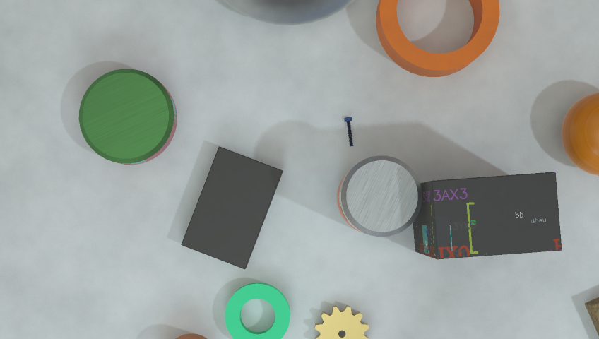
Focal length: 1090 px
Distance of the can located at column 379, row 196 from the lens in inches?
34.7 in.
Camera distance of the box located at column 232, row 207 in inches?
38.6 in.
Tell me the distance from the viewpoint to the spot at pixel column 376, row 112. Report lengths in inches.
39.6 in.
What's the range from the camera to the spot at pixel column 365, row 104 in inches?
39.6 in.
please estimate depth for the spot at pixel column 455, row 264
Report lengths in inches.
39.4 in.
Work out how far the spot at pixel column 200, row 69 is from the camera's viewpoint. Report lengths in inches.
39.7 in.
What is the depth value of the spot at pixel column 444, row 59 in inches?
37.8 in.
The spot at pixel column 159, row 126 — depth in inches?
38.2 in.
